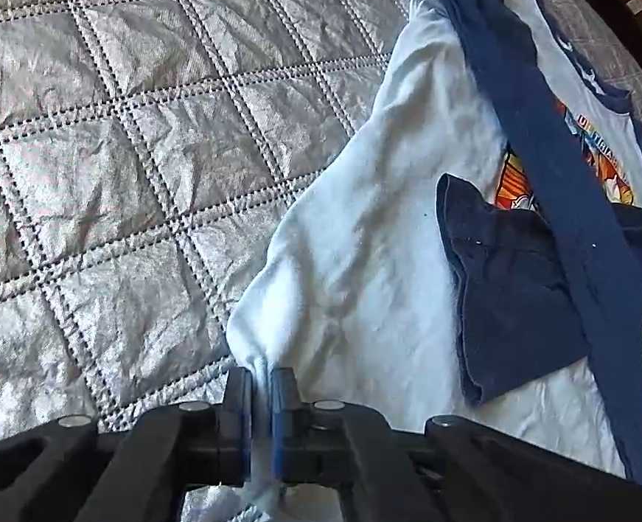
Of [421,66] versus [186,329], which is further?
[421,66]

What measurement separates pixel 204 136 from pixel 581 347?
25.6cm

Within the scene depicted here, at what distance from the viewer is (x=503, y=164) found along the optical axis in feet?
1.03

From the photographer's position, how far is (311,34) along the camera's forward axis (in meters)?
0.26

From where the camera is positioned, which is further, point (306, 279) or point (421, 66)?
point (421, 66)

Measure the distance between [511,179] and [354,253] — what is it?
14.2 centimetres

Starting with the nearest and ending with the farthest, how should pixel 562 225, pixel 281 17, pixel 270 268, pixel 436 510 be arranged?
pixel 436 510 < pixel 270 268 < pixel 281 17 < pixel 562 225

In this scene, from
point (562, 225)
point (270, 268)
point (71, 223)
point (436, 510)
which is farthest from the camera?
point (562, 225)

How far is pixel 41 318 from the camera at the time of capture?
0.15 meters

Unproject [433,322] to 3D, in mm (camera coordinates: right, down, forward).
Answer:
(50, 27, 240)

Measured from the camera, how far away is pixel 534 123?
34.1 centimetres

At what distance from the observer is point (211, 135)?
20.5 cm

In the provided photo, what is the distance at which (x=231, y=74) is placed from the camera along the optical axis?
8.81 inches

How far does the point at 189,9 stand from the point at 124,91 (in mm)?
58

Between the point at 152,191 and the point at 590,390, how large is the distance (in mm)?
286

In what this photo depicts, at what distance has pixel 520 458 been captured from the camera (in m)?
0.08

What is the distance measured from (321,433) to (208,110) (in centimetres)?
14.6

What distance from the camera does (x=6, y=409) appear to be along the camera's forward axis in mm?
137

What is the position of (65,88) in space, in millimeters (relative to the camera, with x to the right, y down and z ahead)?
(-91, -63, 176)

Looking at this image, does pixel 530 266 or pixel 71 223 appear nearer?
pixel 71 223

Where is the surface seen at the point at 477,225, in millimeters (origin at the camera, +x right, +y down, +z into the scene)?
(81, -18, 274)

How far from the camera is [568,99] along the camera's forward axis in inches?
16.65

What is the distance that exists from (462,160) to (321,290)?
0.428ft
